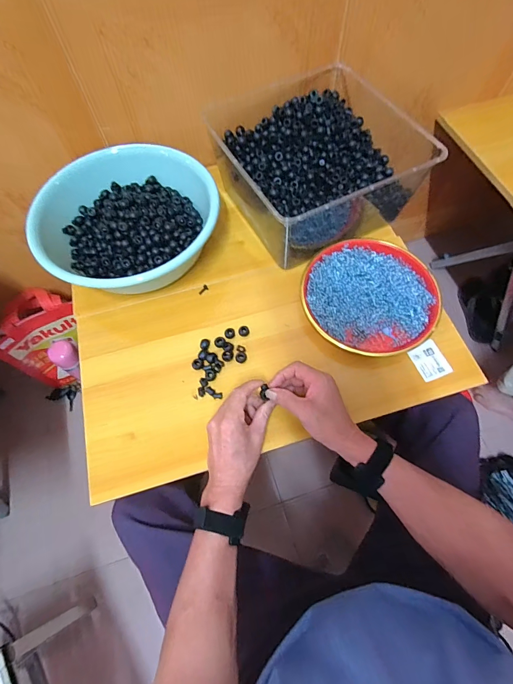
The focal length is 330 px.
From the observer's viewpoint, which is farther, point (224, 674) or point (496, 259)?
point (496, 259)

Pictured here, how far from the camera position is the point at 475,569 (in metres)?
0.34

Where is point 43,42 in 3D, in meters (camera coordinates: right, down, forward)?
(-0.282, -0.395, 0.435)

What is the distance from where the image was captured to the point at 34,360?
2.757 feet

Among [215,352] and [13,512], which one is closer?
[215,352]

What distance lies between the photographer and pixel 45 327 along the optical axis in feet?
2.63

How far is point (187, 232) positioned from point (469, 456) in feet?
2.00

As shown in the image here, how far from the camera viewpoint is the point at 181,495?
0.55 metres

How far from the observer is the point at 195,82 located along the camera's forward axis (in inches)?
20.75

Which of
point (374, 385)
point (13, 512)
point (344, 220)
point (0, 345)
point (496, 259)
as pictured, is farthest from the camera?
point (496, 259)

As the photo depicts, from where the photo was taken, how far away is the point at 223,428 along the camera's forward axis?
40.1 centimetres

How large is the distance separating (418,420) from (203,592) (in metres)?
0.45

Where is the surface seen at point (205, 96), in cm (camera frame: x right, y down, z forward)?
(-8.4, -40.8, 54.8)

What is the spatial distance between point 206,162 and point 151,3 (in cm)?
22.4

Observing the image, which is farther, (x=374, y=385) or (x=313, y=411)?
(x=374, y=385)

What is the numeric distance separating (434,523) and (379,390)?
188 mm

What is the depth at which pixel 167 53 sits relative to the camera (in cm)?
48.6

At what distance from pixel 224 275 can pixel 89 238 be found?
0.24 metres

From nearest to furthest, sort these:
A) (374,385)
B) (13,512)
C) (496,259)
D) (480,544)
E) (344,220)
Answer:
(480,544), (374,385), (344,220), (13,512), (496,259)

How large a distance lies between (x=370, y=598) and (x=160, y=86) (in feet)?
2.54

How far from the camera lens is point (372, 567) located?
53.5 centimetres

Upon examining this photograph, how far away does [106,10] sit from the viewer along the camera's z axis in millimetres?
430

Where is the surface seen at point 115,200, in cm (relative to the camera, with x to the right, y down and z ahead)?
(-23.9, -24.0, 55.9)
